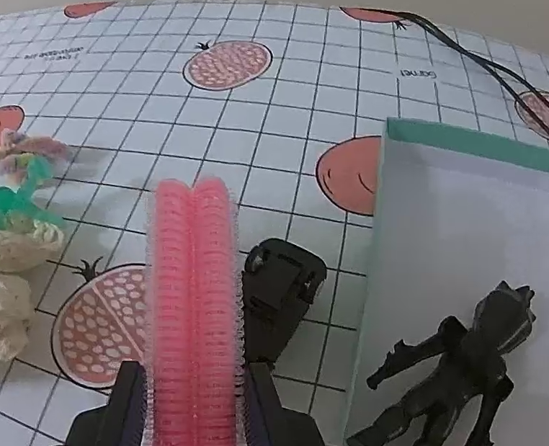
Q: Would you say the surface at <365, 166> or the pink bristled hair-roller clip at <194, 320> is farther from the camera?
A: surface at <365, 166>
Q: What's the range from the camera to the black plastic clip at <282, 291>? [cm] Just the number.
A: 16.4
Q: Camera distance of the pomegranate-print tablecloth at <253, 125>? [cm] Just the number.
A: 25.2
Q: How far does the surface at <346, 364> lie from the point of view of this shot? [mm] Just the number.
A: 170
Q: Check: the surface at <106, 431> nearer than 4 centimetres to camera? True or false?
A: false
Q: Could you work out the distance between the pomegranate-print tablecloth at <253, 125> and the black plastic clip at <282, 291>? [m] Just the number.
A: 0.120
